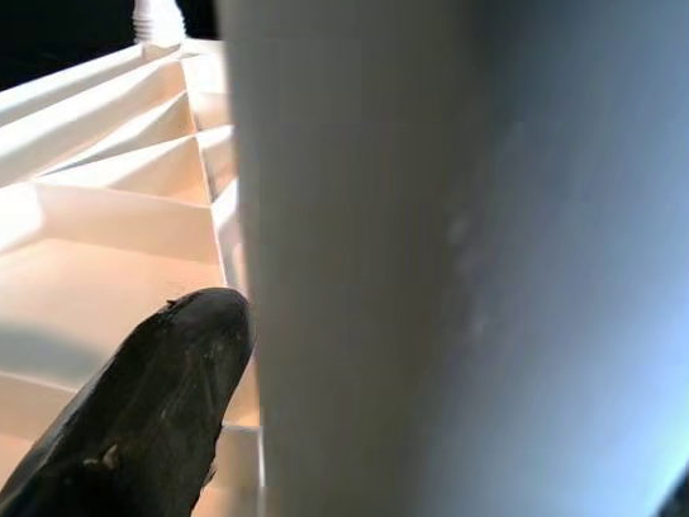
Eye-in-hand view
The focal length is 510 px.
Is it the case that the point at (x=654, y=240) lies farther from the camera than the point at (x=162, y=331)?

No

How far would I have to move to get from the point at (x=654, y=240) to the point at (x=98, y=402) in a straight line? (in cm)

6.4 cm

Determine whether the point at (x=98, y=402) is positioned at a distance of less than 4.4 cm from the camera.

No

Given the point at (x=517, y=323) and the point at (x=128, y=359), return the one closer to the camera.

The point at (x=517, y=323)

